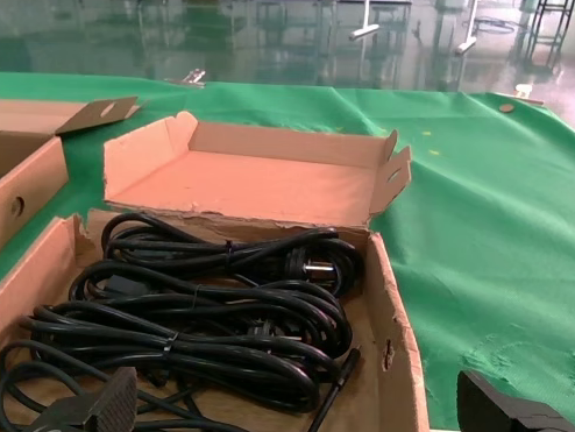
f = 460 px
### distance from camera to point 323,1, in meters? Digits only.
4.117

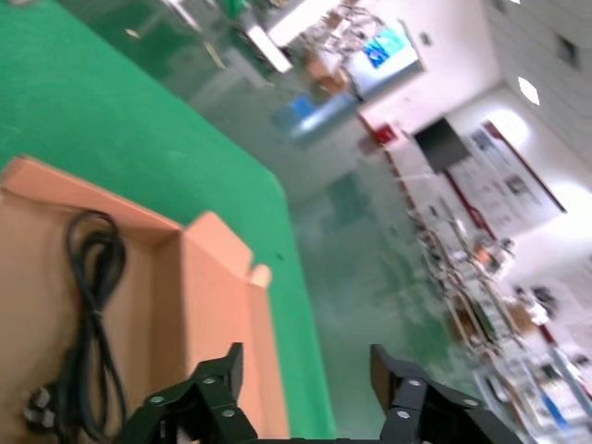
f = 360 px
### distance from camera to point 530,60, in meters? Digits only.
4.672

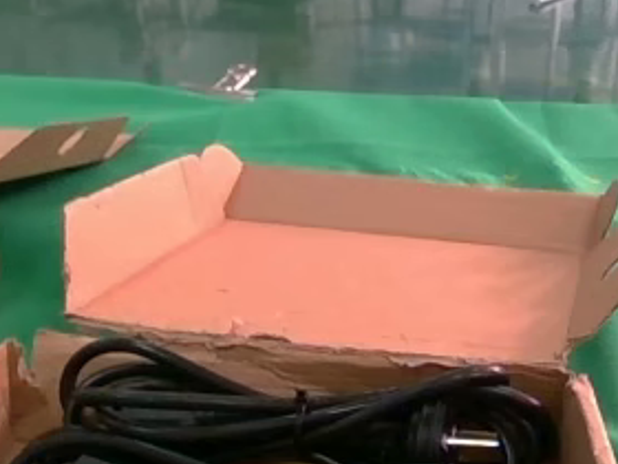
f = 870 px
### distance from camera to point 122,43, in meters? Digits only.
3.336

